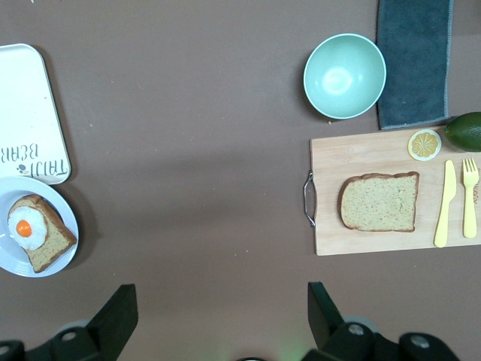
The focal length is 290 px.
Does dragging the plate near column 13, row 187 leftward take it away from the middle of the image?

yes

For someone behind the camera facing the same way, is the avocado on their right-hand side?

yes

